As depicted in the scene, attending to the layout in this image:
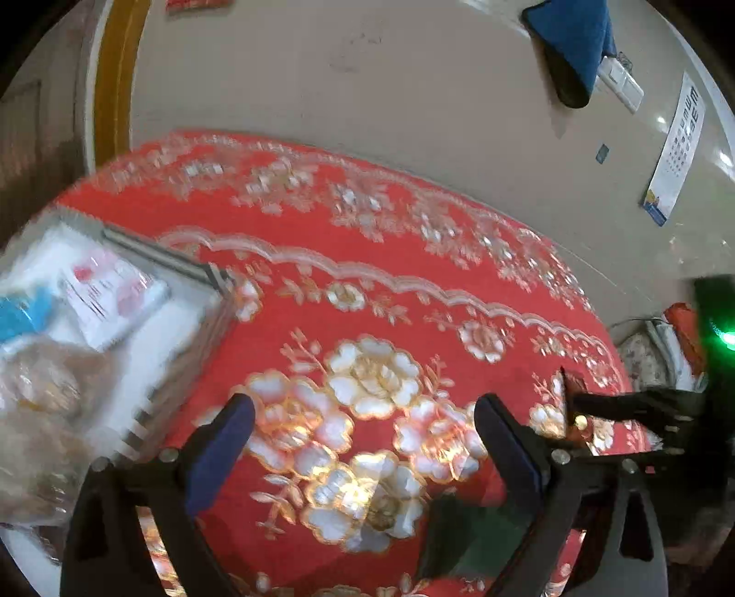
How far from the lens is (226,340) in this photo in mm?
149

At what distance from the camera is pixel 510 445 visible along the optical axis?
0.08 meters

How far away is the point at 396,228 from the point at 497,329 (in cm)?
15.3

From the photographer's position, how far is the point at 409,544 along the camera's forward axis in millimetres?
105

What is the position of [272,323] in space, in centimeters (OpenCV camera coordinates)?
(-5.6, 0.5, 16.9)

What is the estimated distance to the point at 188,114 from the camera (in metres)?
0.37

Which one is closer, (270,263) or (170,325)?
(170,325)

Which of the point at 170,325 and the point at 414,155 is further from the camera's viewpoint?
the point at 414,155

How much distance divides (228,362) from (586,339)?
0.41 metres

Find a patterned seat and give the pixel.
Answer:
[643,358]

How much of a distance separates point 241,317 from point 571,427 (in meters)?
0.28

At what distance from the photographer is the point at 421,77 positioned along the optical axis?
34.3 cm

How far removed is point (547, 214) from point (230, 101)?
2.294 feet

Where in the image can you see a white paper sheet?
(675, 152)

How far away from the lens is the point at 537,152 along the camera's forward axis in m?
0.41

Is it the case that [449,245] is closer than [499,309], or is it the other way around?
[499,309]

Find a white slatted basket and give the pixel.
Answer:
(184, 322)

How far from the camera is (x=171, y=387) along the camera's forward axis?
95 mm

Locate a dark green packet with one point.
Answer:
[478, 537]

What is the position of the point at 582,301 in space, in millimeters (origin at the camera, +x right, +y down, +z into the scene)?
(377, -26, 377)

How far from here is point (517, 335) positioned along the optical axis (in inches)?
9.60

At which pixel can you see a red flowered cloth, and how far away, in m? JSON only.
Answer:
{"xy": [285, 216], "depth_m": 0.250}
